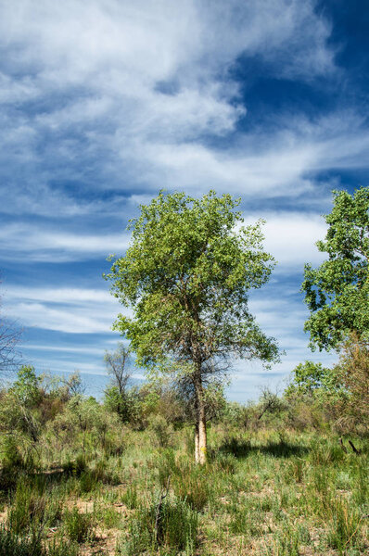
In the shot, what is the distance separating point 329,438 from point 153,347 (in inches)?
547

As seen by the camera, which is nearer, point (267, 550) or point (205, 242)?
point (267, 550)

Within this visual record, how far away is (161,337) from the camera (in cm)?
1523

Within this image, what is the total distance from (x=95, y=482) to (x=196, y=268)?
8.72 meters

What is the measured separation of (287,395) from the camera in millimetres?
19953

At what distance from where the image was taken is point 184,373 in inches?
565

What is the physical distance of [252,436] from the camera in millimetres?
23219

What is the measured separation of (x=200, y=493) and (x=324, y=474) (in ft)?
12.4

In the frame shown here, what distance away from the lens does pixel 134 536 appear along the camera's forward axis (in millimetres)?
5777

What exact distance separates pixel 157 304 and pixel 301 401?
25001 millimetres

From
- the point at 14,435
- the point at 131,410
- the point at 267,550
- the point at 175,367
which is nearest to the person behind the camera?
the point at 267,550

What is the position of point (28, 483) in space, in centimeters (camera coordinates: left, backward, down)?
(432, -923, 569)

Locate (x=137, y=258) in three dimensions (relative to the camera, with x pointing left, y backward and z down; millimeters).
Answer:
(2287, -16281, -974)

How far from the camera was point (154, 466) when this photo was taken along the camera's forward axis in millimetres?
13609

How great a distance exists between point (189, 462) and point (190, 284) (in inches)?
281

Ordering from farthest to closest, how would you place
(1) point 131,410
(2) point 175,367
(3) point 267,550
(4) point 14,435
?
(1) point 131,410
(2) point 175,367
(4) point 14,435
(3) point 267,550

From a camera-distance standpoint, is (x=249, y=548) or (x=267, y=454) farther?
(x=267, y=454)

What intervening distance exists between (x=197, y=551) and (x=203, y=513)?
216 centimetres

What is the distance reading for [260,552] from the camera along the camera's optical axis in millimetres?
5406

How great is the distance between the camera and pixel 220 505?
7785 mm

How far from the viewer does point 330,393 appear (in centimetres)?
1697

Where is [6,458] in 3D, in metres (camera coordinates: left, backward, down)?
(6.93, -12.94, 7.00)

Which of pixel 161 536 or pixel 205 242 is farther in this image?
pixel 205 242
